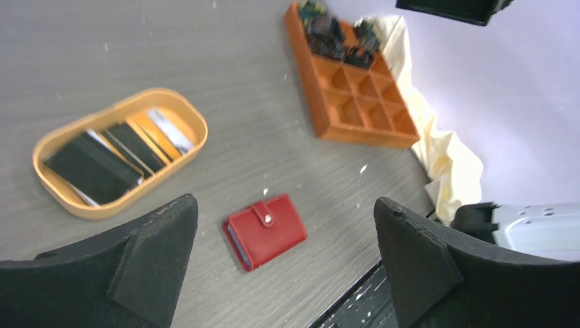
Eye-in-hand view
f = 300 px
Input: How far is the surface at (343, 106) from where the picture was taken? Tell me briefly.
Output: 62.7 cm.
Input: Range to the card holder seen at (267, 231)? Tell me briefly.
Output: Close to 40.0 cm.
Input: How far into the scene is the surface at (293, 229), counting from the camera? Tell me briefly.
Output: It's roughly 42.0 cm from the lens.
